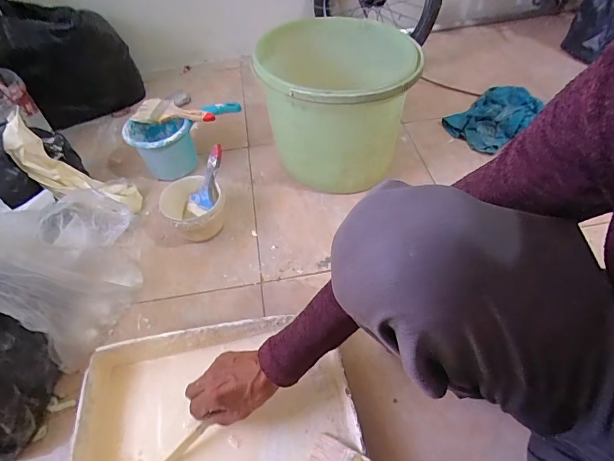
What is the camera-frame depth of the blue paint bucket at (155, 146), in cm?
84.8
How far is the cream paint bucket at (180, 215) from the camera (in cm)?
73.6
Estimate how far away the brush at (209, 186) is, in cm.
72.4
